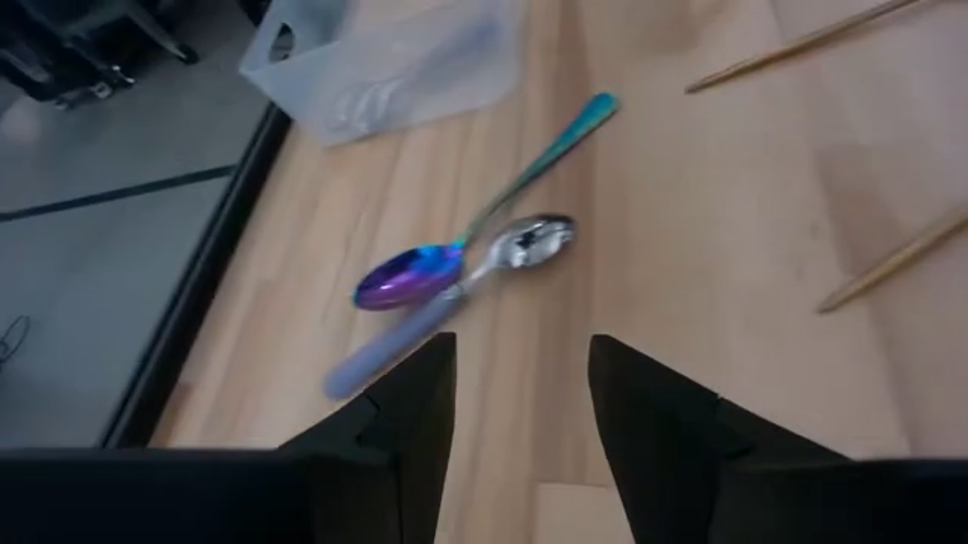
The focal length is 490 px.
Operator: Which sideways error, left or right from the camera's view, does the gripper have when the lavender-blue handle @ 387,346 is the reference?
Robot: Right
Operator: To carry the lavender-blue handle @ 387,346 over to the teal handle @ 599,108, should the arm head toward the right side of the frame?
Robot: Yes
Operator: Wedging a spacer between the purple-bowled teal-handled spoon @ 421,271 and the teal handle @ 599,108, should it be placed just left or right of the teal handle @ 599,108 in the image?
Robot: Left
